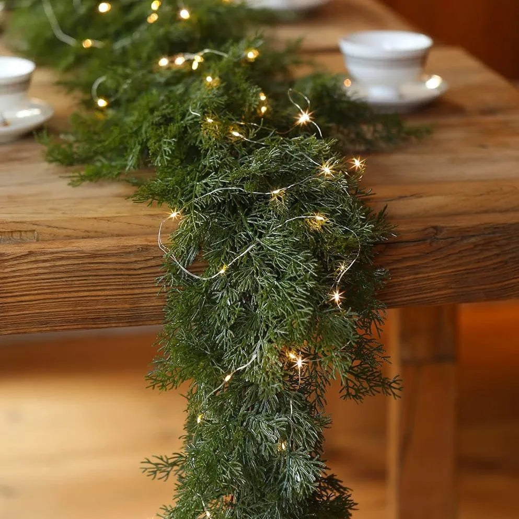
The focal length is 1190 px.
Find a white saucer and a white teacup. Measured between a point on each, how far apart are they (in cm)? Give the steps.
White saucer: pixel (404, 96), depth ≈ 125.3 cm
White teacup: pixel (384, 58), depth ≈ 125.4 cm
Difference in the image plane ≈ 4.5 cm
Depth difference = 125.4 - 125.3 = 0.1 cm
Straight-line distance = √(difference in the image plane² + depth difference²) = √(4.5² + 0.1²) = 4.5 cm
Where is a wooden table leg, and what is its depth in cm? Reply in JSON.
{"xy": [423, 414], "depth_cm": 139.3}
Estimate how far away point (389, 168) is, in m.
1.10
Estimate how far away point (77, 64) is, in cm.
138.1
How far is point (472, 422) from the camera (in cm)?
176.5
